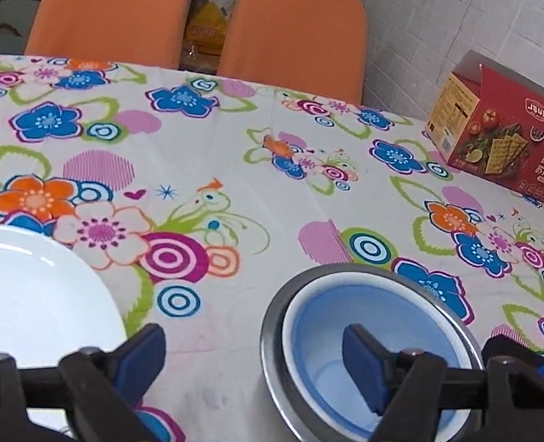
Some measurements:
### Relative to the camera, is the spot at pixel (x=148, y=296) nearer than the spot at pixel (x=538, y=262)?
Yes

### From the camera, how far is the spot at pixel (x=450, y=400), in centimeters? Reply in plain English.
8.8 centimetres, roughly.

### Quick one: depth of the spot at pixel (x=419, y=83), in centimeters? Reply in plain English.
That's 99.6 centimetres.

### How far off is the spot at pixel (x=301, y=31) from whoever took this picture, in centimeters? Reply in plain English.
I'd estimate 93.8 centimetres.

